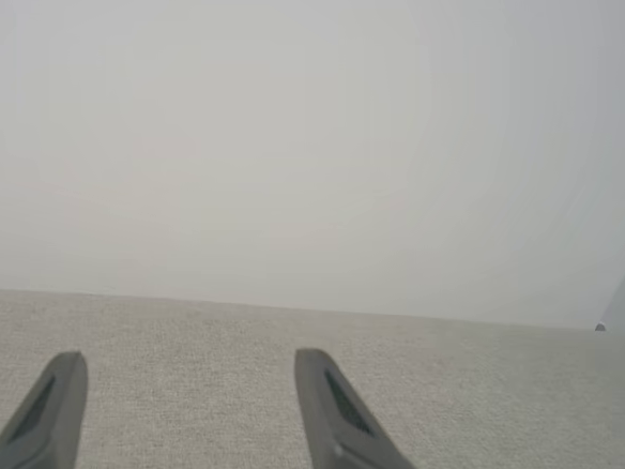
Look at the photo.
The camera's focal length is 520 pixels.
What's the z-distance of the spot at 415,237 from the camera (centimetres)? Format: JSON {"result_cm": 69.1}
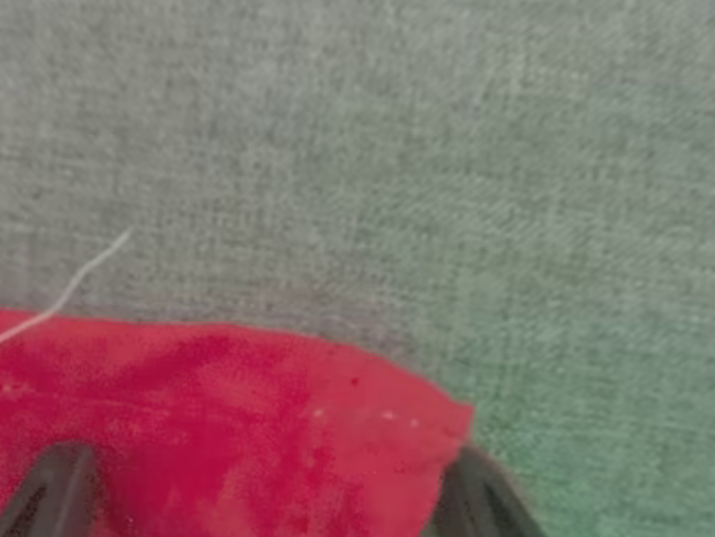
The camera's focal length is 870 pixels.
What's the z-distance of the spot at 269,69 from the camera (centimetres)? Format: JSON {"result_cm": 11.8}
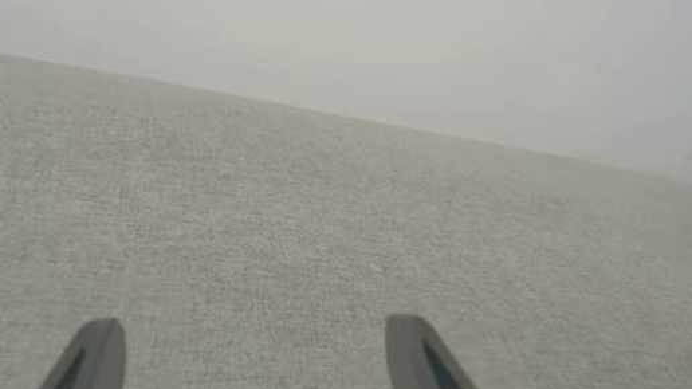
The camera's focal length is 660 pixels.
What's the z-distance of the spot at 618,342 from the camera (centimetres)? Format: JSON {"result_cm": 25.5}
